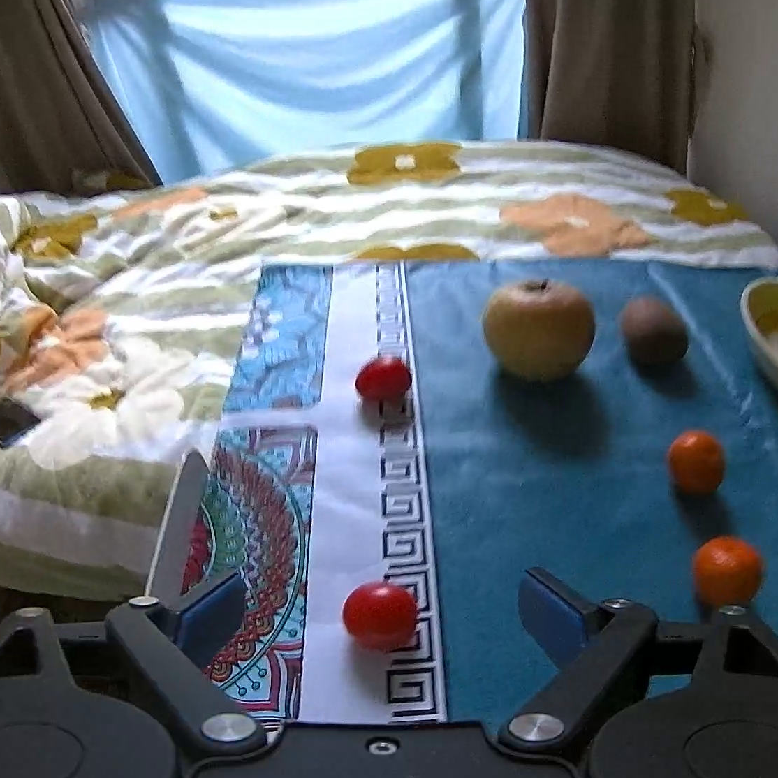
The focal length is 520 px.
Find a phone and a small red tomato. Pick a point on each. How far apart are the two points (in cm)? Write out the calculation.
Phone: pixel (6, 421), depth ~ 63.1 cm
Small red tomato: pixel (380, 615), depth ~ 21.2 cm
Difference across the image ~ 57.7 cm
Depth difference = 63.1 - 21.2 = 41.9 cm
Distance = sqrt(difference across the image**2 + depth difference**2) = sqrt(57.7**2 + 41.9**2) = 71.3 cm
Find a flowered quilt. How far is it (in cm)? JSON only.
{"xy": [253, 214], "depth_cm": 95.7}
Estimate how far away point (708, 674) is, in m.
0.067
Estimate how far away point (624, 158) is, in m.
1.095
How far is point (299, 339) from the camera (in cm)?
37.2
